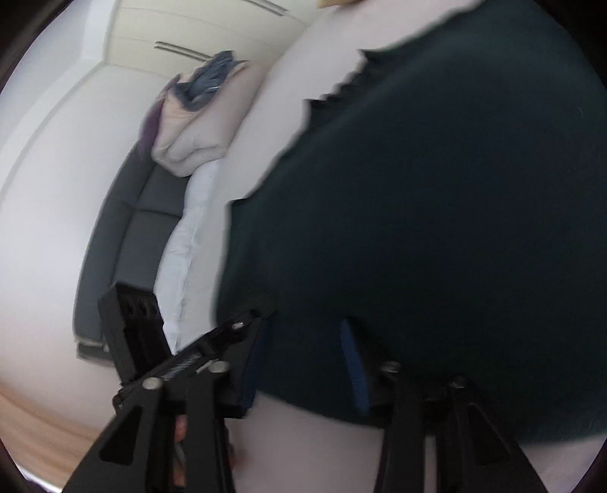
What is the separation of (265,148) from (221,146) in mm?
678

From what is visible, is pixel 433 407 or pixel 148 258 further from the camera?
pixel 148 258

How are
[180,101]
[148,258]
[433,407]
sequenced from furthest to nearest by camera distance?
[148,258] → [180,101] → [433,407]

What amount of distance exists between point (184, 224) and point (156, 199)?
533 millimetres

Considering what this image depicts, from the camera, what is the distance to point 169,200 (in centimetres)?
136.6

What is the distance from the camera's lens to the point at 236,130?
3.551 ft

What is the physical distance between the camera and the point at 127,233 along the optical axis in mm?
1205

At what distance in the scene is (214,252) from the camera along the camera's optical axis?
26.19 inches

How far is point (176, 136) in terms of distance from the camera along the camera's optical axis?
1019 mm

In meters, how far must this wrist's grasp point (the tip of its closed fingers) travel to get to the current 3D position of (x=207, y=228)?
0.857

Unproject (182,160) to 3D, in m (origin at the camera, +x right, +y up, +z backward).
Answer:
(-0.744, 0.647, -1.201)

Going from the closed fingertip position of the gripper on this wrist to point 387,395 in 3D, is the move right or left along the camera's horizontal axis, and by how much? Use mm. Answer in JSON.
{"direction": "right", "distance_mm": 25}

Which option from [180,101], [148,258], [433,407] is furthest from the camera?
[148,258]

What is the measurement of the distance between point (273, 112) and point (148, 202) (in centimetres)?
116.8

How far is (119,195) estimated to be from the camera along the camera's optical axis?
119.8 centimetres

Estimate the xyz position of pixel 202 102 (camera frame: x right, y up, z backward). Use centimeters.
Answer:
(-51.4, 82.4, -89.0)

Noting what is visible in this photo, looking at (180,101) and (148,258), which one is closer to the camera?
(180,101)

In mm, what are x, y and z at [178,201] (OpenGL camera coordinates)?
(-850, 435, -1385)

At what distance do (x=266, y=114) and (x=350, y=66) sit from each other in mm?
487

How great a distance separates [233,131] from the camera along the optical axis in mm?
1068

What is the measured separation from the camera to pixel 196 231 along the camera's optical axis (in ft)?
3.392

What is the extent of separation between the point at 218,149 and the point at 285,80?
567 millimetres

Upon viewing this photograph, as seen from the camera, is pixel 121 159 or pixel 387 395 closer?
pixel 387 395

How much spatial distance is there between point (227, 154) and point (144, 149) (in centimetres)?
61.2

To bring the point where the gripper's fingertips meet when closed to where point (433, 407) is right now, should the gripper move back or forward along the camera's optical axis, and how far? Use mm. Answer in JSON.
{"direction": "back", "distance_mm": 72}

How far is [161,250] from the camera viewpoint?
50.56 inches

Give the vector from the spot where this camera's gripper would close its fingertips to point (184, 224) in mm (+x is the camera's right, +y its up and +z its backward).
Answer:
(-608, 249, -945)
